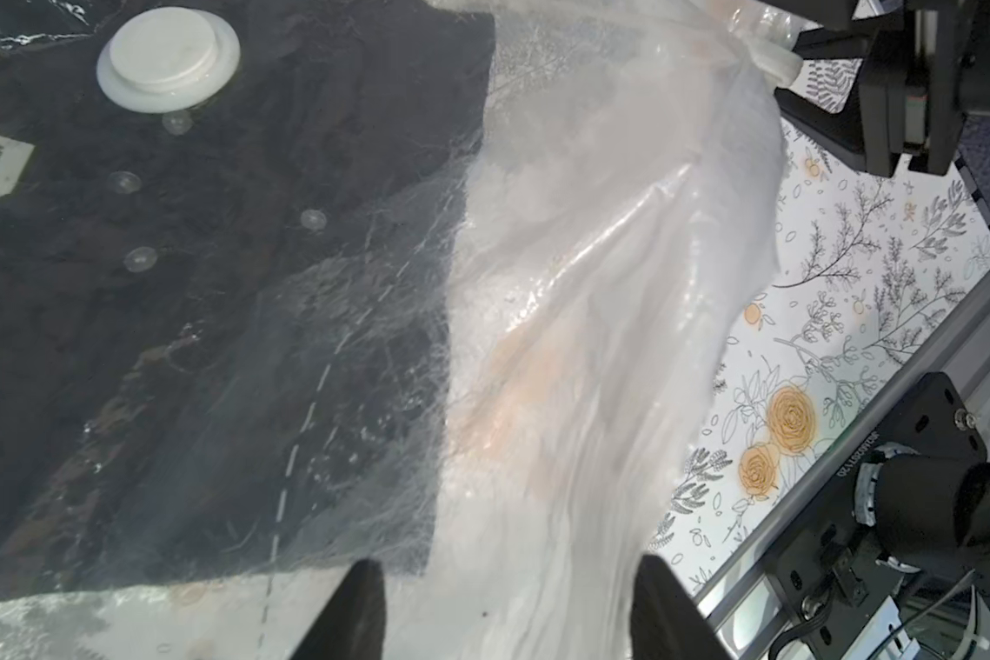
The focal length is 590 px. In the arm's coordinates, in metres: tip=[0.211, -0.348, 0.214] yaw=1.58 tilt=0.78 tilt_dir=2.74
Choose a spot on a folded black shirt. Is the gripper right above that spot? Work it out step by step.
Folded black shirt: pixel (109, 321)
Where the gripper would land: (346, 469)
Offset right in the image ≈ -0.095 m
Offset up in the image ≈ 0.056 m
Image right, in the arm's axes = (cos(yaw), sin(yaw)) = (cos(1.58), sin(1.58)) = (-0.009, 1.000)
Image up, in the arm's axes = (-sin(yaw), cos(yaw)) = (-1.000, -0.009)
Move = offset right × image right + offset up × image up = -0.095 × (-0.009, 1.000) + 0.056 × (-1.000, -0.009) = (-0.055, -0.096) m
Goal = tip + move = (0.211, -0.348) + (-0.055, -0.096) = (0.156, -0.444) m
Length of the move = √((-0.055)² + (-0.096)²) = 0.111 m
Lined up (within 0.02 m)? 0.111 ≥ 0.02, so no
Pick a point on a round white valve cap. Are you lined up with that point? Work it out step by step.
Round white valve cap: pixel (168, 56)
Where the gripper would land: (346, 469)
Offset right in the image ≈ -0.086 m
Offset up in the image ≈ 0.164 m
Image right, in the arm's axes = (cos(yaw), sin(yaw)) = (cos(1.58), sin(1.58)) = (-0.009, 1.000)
Image up, in the arm's axes = (-sin(yaw), cos(yaw)) = (-1.000, -0.009)
Move = offset right × image right + offset up × image up = -0.086 × (-0.009, 1.000) + 0.164 × (-1.000, -0.009) = (-0.163, -0.087) m
Goal = tip + move = (0.211, -0.348) + (-0.163, -0.087) = (0.048, -0.435) m
Length of the move = √((-0.163)² + (-0.087)²) = 0.185 m
Lined up (within 0.02 m)? 0.185 ≥ 0.02, so no
